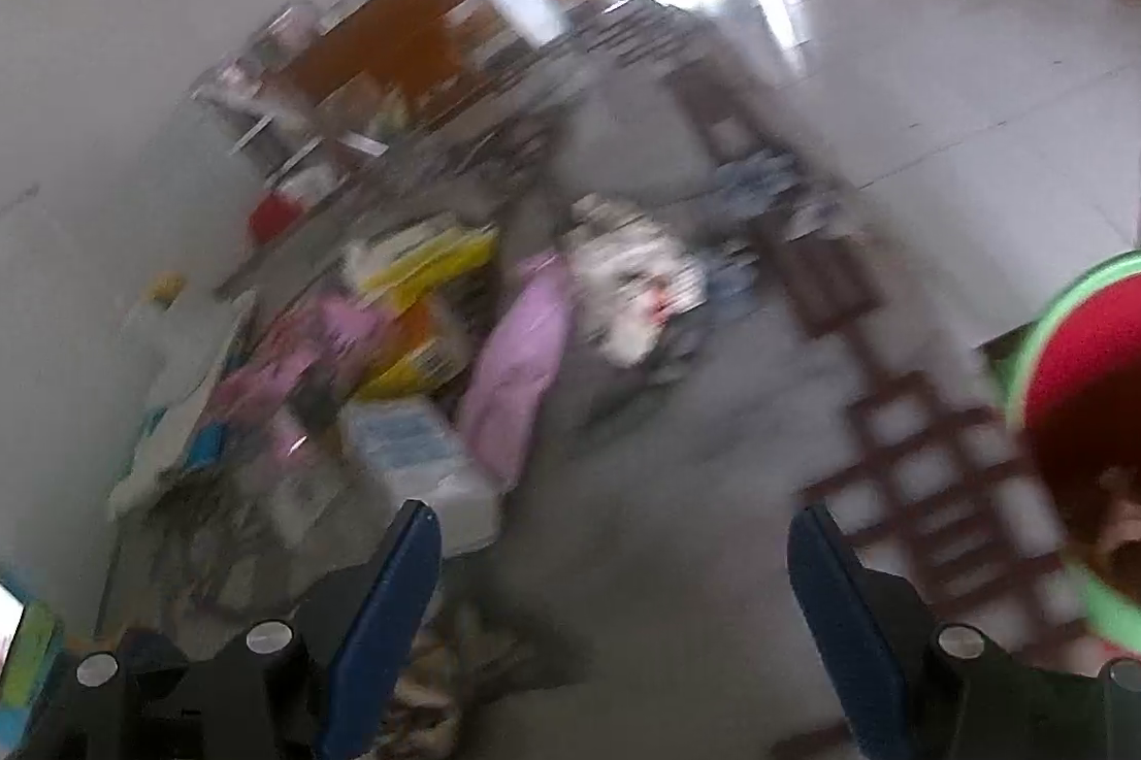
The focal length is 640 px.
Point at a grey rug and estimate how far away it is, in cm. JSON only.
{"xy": [610, 754], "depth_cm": 22.2}
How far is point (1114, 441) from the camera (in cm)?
37.3
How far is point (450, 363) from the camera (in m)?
0.407
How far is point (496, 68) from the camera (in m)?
0.802
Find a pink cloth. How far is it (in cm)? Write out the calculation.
Position in the image: (517, 371)
Edges: (479, 355), (555, 383)
Span in the image = √((555 − 479)² + (383 − 355)²) = 81 px
True span ≈ 4.4 cm
Depth = focal length × true span ÷ span in the image = 640 × 4.4 ÷ 81 = 34.8 cm
